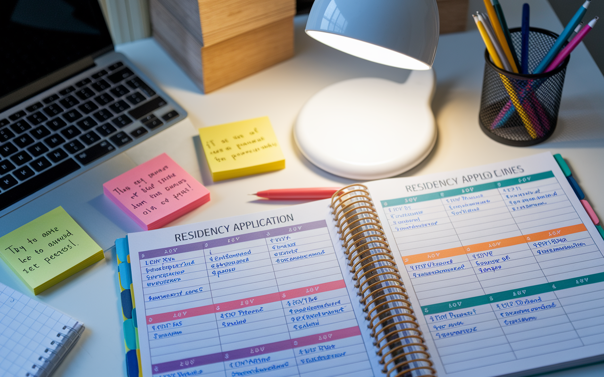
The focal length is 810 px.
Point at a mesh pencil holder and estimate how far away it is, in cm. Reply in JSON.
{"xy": [522, 95], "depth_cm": 77.2}
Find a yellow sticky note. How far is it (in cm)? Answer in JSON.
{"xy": [241, 148], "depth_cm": 80.3}
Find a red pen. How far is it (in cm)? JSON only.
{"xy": [298, 193], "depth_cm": 76.5}
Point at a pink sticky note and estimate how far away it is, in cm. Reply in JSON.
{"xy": [155, 192], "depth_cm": 76.4}
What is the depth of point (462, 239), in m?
0.723
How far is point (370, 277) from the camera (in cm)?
68.2
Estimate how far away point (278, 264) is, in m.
0.707
